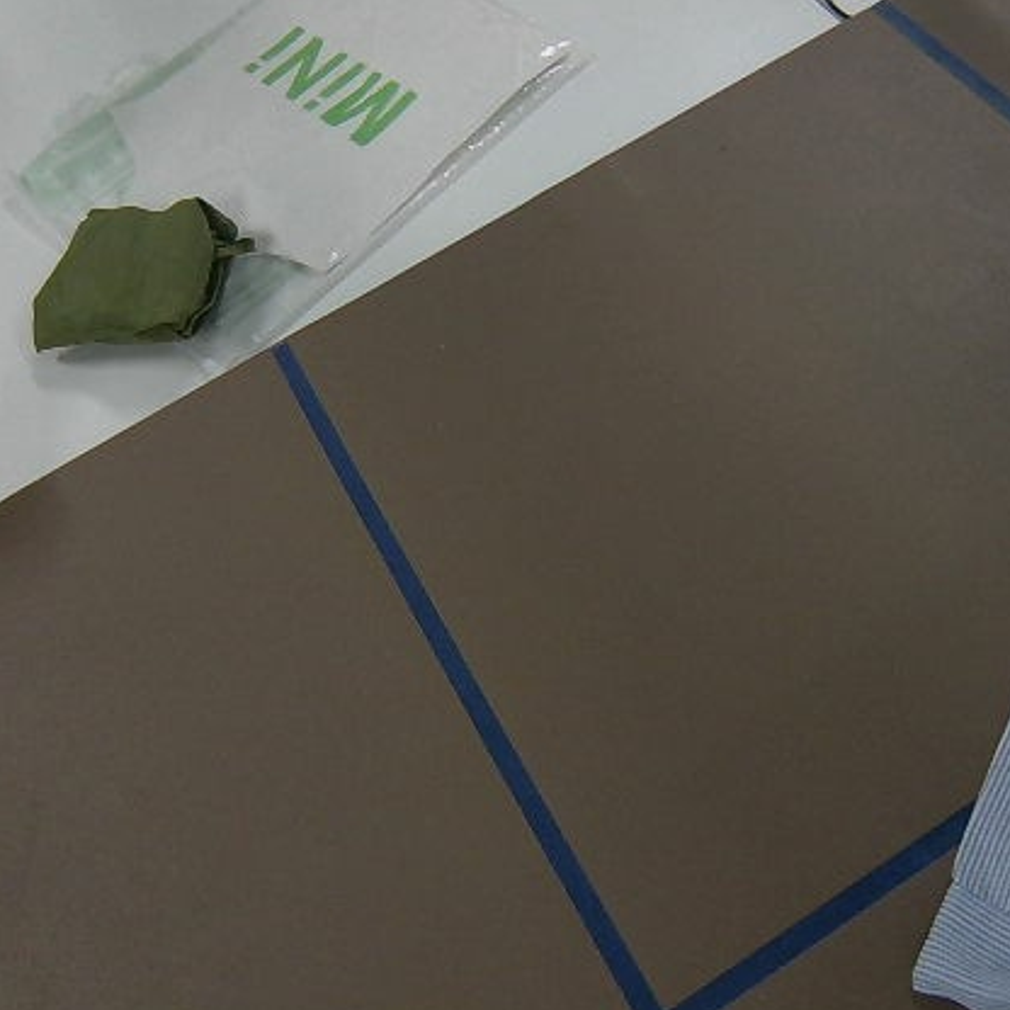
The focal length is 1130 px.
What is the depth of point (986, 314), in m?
0.553
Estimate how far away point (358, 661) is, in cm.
51.8
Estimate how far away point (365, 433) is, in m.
0.579
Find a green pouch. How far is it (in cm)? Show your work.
Pixel: (139, 275)
Edge pixels: (50, 278), (227, 267)
Size in the image = √((227 - 50)² + (278 - 267)²) = 177 px
Actual size ≈ 12.5 cm
Depth = focal length · actual size / size in the image = 1130 · 12.5 / 177 = 79.8 cm
